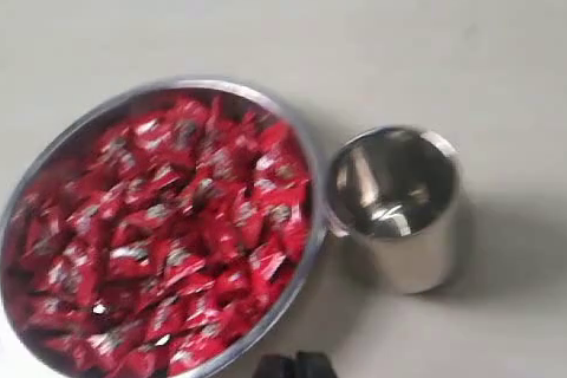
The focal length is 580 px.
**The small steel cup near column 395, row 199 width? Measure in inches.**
I'd put it at 2.6 in.

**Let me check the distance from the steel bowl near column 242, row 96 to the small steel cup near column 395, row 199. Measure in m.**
Close to 0.138 m.

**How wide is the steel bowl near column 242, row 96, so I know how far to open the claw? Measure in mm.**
Around 221 mm, I'd say.

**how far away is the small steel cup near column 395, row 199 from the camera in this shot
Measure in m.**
About 0.322 m from the camera.

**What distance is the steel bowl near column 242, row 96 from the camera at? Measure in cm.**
Roughly 39.5 cm from the viewpoint.

